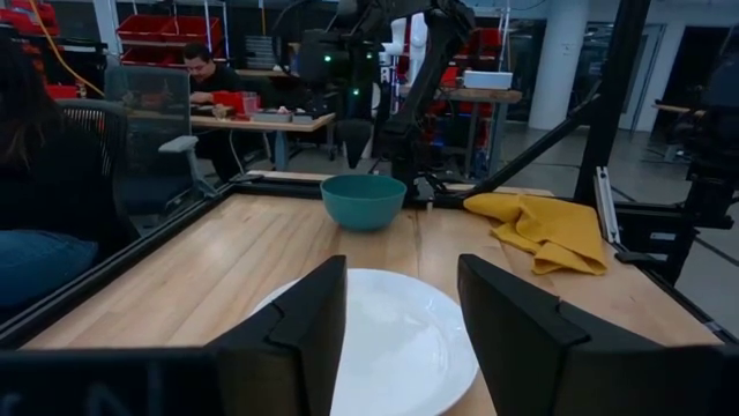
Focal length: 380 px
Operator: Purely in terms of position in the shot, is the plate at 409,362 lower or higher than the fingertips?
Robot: lower
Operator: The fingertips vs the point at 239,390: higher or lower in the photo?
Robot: higher
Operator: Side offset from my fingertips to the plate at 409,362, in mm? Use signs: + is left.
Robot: -25
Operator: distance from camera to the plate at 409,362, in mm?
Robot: 362
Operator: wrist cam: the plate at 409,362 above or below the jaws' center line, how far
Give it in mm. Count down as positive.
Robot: +205
